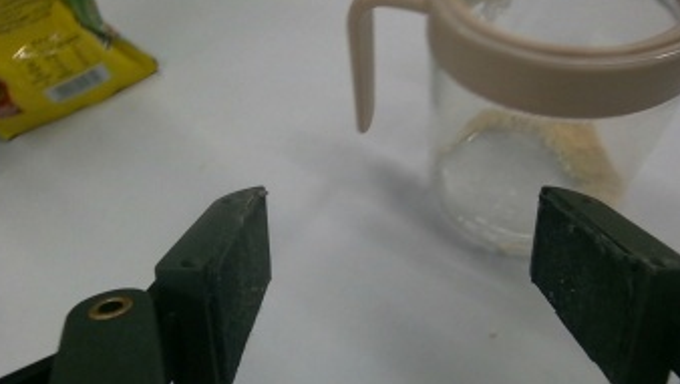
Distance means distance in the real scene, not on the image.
[request] Between pixel (234, 354) and pixel (670, 115), what's the distance?
[reply] About 8.6 inches apart.
[request] How much is the distance from pixel (437, 226) to pixel (363, 137)?
[reply] My estimate is 2.5 inches.
[request] which one is more distant pixel (294, 53) or pixel (373, 214)
[reply] I'd go with pixel (294, 53).
[request] Need depth of pixel (437, 226) from the camera.
[reply] Depth: 7.2 inches.
[request] farther from camera: pixel (363, 137) or pixel (234, 354)?
[reply] Pixel (363, 137).
